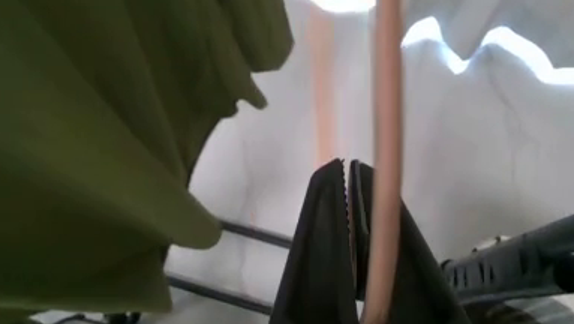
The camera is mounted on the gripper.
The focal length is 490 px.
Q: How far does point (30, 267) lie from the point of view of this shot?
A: Point (30, 267) is at a depth of 332 mm.
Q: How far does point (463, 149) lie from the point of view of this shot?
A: Point (463, 149) is at a depth of 1077 mm.
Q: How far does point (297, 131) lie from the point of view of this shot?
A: Point (297, 131) is at a depth of 1101 mm.
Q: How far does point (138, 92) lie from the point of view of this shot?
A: Point (138, 92) is at a depth of 378 mm.
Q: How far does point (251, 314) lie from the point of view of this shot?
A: Point (251, 314) is at a depth of 986 mm.
